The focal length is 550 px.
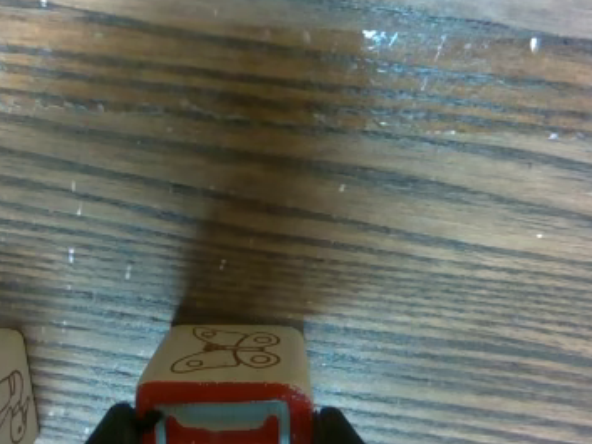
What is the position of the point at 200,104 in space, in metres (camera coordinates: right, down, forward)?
(-0.019, -0.023, 0.106)

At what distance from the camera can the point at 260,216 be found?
11.2 centimetres

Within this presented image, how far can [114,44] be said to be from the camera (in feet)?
0.338

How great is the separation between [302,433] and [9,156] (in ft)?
0.262

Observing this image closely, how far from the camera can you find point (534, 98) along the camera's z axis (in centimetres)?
10.8

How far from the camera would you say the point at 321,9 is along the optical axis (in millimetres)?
103

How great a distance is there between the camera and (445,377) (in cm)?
12.3

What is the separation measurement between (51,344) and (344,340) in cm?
6.6

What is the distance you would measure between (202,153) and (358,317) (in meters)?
0.048

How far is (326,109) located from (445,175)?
0.089ft

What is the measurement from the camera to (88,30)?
0.336ft

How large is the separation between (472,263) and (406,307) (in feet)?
0.053

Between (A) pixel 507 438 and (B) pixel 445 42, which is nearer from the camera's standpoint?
(B) pixel 445 42

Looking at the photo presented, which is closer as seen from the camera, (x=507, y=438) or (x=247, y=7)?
(x=247, y=7)

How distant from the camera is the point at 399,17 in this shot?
104 millimetres

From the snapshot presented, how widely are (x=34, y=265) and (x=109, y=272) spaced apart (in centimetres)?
1.7

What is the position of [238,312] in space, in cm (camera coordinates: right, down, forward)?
(-1.3, 2.0, 11.8)

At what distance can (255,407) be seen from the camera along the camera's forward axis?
3.32 inches

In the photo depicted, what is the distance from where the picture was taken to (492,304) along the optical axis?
118 mm

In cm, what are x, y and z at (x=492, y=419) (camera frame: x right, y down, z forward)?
(4.4, 4.5, 12.6)
